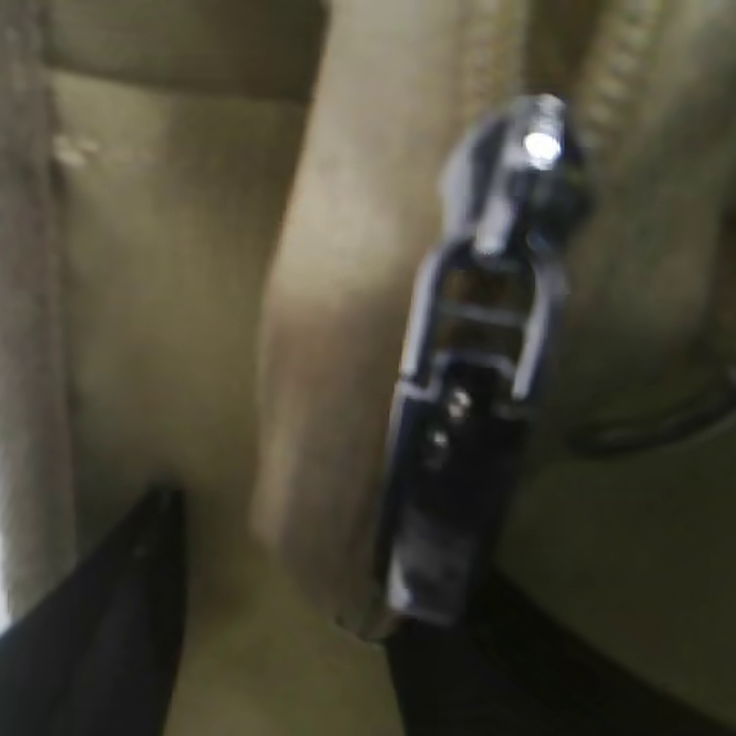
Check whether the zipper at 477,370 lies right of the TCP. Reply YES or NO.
YES.
